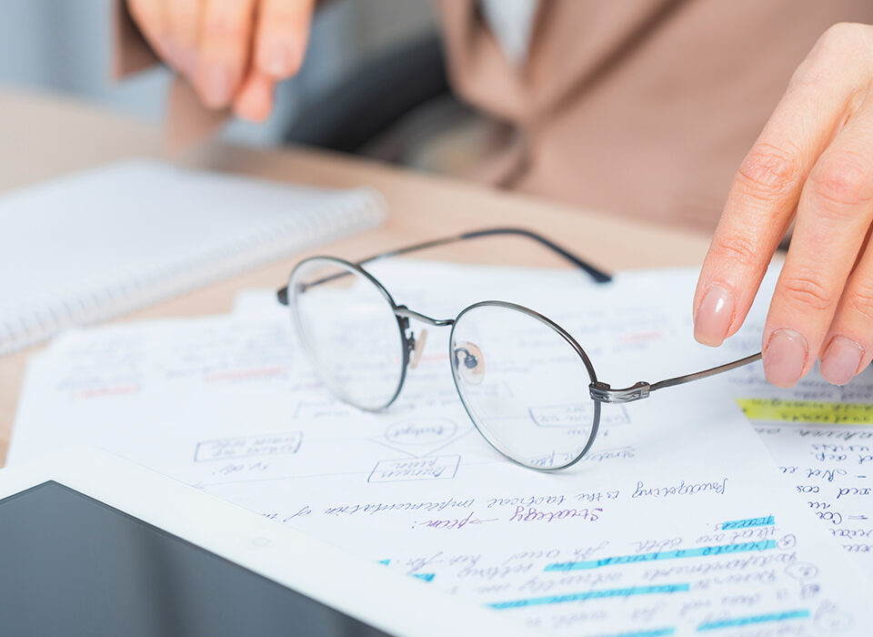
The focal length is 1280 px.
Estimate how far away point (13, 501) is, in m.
0.303
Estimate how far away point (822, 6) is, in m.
0.486
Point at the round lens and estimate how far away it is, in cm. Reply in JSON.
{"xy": [524, 384], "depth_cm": 35.3}
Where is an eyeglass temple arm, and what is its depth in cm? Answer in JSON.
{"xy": [481, 233], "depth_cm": 43.1}
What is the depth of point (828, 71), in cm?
33.6
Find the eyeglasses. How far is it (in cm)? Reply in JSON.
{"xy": [485, 355], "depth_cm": 34.9}
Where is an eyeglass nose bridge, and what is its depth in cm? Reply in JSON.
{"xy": [422, 317], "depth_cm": 35.8}
